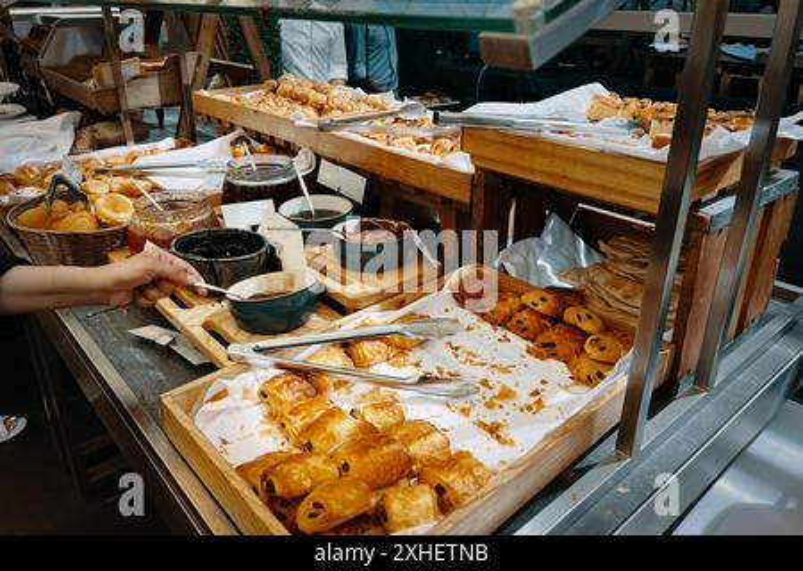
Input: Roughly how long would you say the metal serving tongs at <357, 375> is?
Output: ~32.4 cm
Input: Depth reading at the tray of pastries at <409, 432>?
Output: ~99.4 cm
